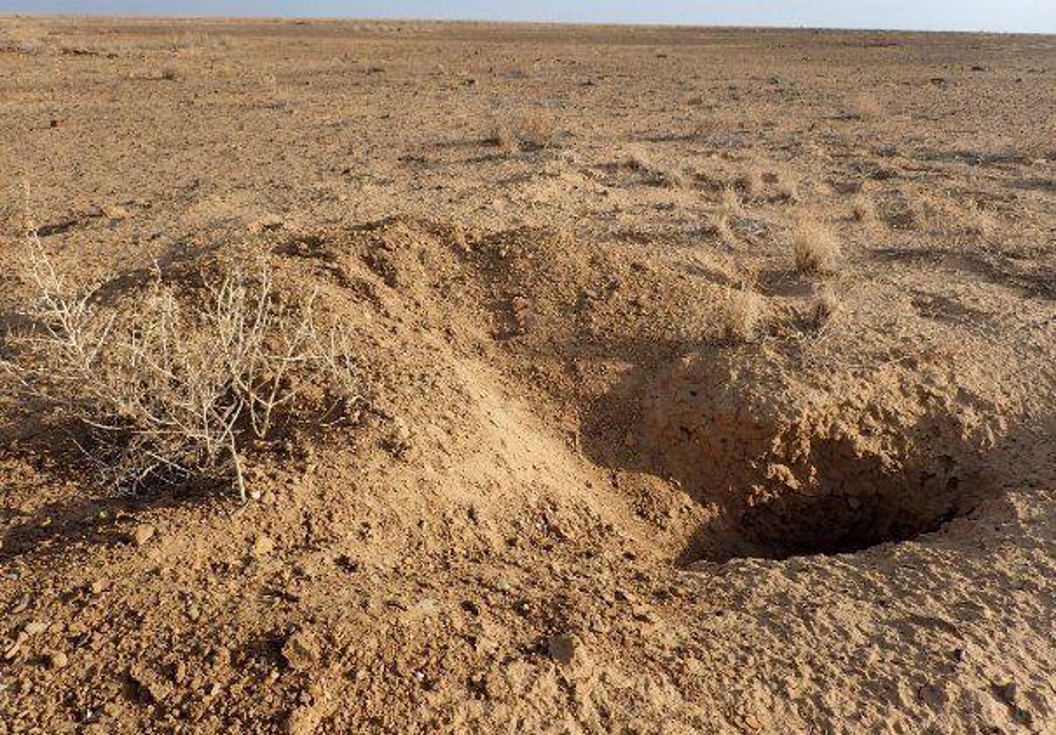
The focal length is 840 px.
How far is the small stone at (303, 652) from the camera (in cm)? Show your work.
Opposite edges: (300, 629), (300, 671)
Actual size ≈ 11.7 cm
Size in pixels = 671 − 629 = 42 px
Distance from the camera = focal length × actual size / size in pixels = 840 × 11.7 / 42 = 234.0 cm
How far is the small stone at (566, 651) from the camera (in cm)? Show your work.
Opposite edges: (546, 650), (585, 650)
Actual size ≈ 11.8 cm
Size in pixels = 585 − 546 = 39 px
Distance from the camera = focal length × actual size / size in pixels = 840 × 11.8 / 39 = 254.2 cm
